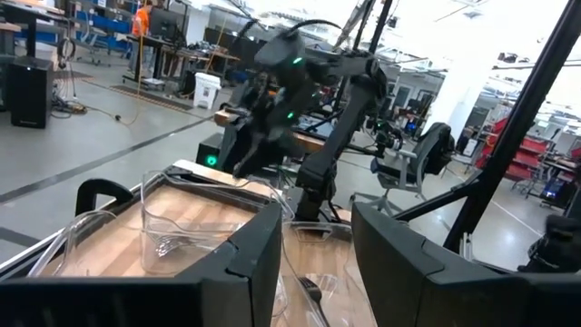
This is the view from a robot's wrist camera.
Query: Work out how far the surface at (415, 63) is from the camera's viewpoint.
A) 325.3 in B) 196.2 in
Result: B
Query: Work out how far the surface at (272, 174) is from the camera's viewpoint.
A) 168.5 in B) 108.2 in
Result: B
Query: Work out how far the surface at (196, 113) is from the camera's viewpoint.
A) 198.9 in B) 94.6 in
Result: A
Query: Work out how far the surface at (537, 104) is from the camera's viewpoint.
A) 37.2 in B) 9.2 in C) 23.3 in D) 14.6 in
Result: C
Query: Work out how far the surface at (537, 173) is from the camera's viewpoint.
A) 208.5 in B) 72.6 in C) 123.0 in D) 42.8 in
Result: A
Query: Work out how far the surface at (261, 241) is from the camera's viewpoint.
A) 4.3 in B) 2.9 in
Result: B
